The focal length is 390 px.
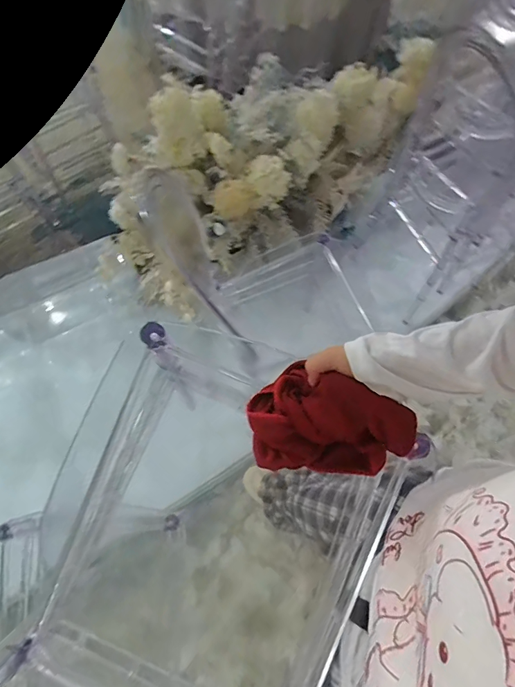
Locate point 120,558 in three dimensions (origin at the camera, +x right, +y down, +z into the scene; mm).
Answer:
(-428, 669, 1217)

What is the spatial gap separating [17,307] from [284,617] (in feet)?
5.413

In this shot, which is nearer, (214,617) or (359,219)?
(214,617)

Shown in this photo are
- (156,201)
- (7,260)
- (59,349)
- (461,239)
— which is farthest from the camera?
(7,260)

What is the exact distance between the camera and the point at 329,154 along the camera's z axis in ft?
5.329

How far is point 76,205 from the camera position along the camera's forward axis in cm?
211.6

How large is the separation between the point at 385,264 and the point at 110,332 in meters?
1.155

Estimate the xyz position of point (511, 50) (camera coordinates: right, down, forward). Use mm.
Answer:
(527, -607, 809)

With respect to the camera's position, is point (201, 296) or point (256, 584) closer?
point (256, 584)

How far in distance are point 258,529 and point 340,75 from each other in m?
1.635

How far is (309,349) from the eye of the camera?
151.7 cm

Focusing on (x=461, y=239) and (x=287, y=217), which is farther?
(x=287, y=217)

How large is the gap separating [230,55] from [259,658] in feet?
8.254

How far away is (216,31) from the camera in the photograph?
187.3 centimetres

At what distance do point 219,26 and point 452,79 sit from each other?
1370mm

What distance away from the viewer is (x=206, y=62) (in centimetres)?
189.9

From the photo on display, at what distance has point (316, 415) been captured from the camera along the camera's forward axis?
0.385m

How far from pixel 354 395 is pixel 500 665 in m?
0.229

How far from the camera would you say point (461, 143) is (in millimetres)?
1029

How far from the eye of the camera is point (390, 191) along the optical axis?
1.388 metres

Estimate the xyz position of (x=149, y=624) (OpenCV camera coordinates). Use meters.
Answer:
(-0.323, 0.838, 1.167)

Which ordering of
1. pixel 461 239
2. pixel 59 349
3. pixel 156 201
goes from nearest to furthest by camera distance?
1. pixel 461 239
2. pixel 156 201
3. pixel 59 349

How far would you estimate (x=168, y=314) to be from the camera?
1.488m
